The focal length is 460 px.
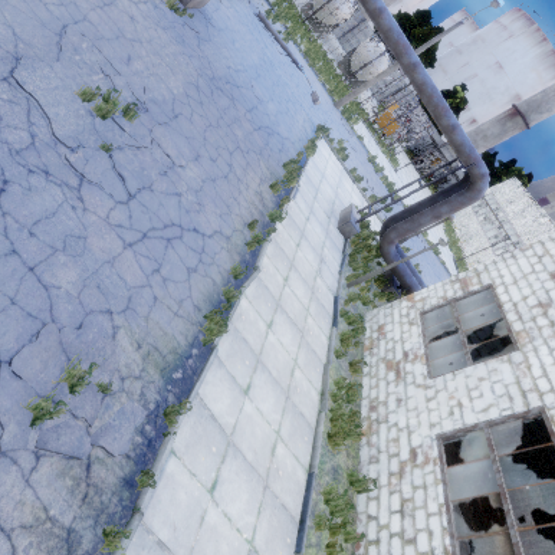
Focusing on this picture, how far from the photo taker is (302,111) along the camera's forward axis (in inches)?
860

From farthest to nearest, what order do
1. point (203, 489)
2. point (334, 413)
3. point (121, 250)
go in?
point (334, 413) > point (121, 250) > point (203, 489)

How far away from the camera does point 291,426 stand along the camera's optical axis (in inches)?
374

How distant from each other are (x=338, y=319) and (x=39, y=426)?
973 cm

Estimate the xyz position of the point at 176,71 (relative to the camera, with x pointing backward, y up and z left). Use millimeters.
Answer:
(-11985, 5799, 2846)

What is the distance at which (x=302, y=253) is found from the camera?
13.8 m

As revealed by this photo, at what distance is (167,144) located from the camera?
32.5 ft

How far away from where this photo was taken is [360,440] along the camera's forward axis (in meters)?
11.4

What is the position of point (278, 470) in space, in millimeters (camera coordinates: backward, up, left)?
(-8600, -3256, 49)

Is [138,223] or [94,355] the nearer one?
[94,355]

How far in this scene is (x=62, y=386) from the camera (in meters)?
5.61

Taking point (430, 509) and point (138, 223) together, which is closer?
point (138, 223)

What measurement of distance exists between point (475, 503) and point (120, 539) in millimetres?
12790

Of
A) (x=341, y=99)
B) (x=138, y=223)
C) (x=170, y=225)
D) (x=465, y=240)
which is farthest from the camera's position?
(x=465, y=240)

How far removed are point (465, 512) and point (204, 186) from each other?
445 inches

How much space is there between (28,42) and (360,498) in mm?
11017

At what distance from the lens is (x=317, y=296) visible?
43.7 feet

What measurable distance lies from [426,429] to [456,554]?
2606mm

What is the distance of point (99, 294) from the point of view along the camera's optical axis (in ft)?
21.8

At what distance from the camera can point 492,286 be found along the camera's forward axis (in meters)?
13.4

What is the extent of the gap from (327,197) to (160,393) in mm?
13152

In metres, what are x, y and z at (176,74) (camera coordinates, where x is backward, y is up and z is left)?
(-11.90, 5.67, 2.82)

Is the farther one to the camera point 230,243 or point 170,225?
point 230,243
